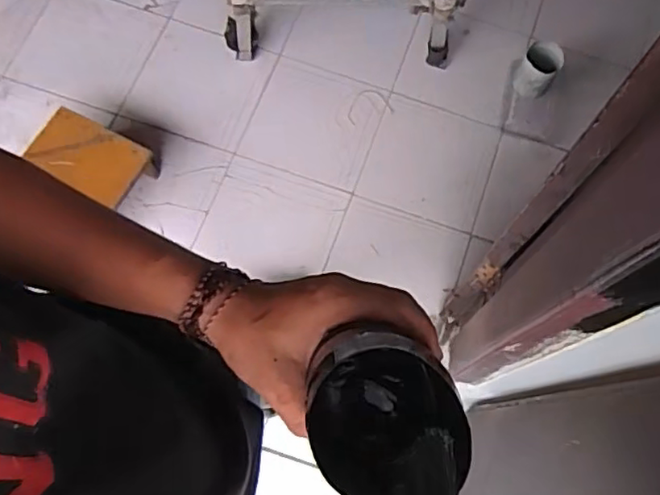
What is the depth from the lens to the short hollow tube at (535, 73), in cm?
137.7
